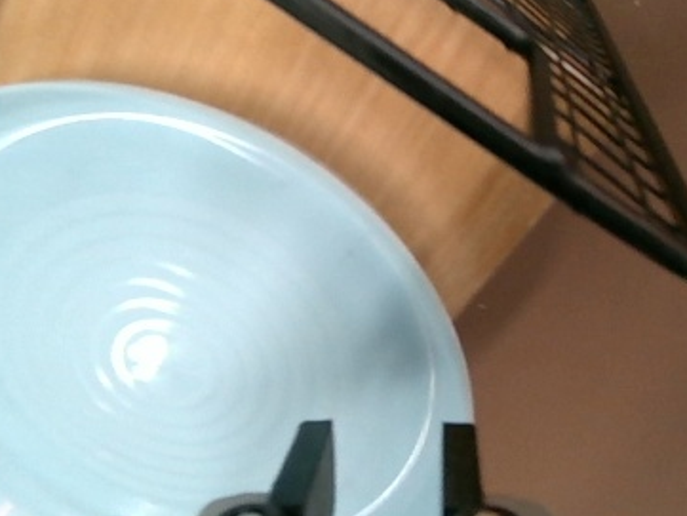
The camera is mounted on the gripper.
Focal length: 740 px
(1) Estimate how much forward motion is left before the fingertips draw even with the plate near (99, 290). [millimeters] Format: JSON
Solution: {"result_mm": 45}
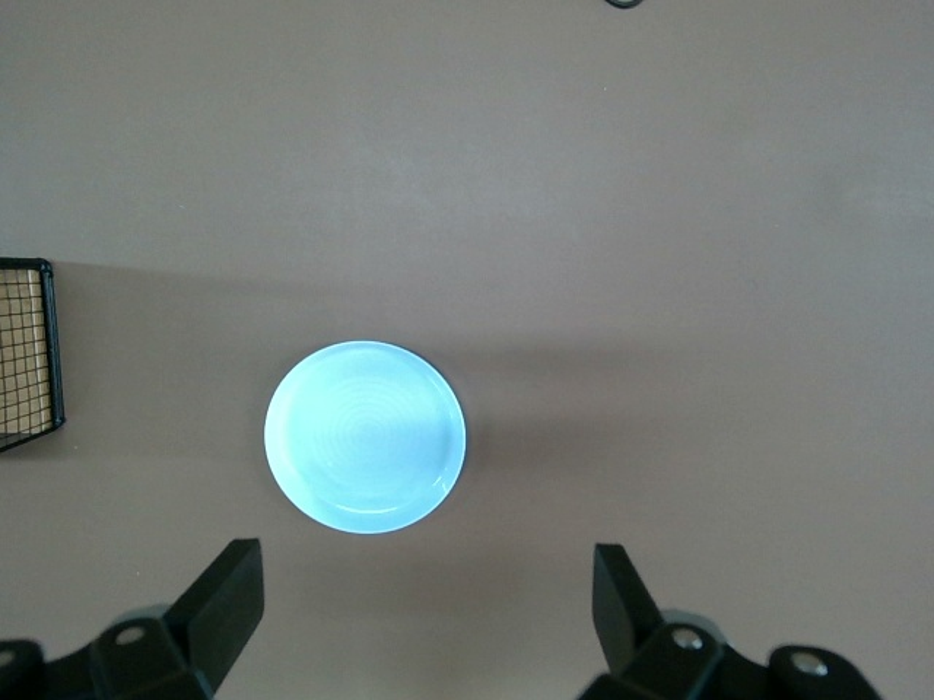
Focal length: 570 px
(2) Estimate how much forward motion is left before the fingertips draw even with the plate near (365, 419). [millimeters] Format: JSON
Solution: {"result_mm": 371}
